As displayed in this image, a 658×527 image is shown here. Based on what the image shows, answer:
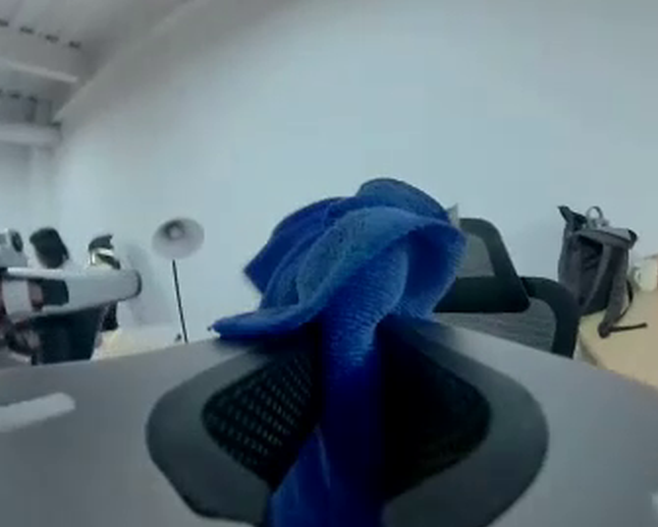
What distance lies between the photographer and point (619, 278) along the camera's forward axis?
25.32 inches

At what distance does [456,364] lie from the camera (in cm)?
7.8

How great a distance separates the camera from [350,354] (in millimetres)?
107

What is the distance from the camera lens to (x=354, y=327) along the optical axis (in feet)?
0.343

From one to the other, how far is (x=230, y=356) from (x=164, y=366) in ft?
0.059

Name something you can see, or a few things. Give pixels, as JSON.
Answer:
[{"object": "cloth", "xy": [352, 266]}]

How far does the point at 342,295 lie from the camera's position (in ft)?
0.337

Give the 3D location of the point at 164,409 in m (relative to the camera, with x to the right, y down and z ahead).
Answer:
(-0.035, 0.033, 0.061)

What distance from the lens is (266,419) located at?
89mm

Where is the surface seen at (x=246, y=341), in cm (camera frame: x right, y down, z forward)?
(-2.6, 2.5, 9.7)

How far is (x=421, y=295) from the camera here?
0.374 feet

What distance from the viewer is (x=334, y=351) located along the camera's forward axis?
10.8 centimetres
